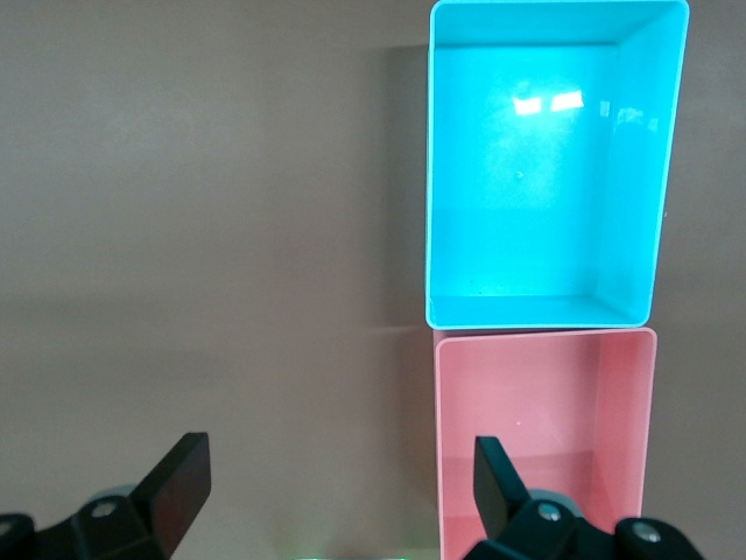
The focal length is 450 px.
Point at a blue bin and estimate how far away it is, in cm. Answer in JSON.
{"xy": [555, 93], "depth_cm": 52.6}
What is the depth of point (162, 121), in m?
0.532
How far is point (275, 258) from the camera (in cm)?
56.7
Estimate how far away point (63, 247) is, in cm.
56.4
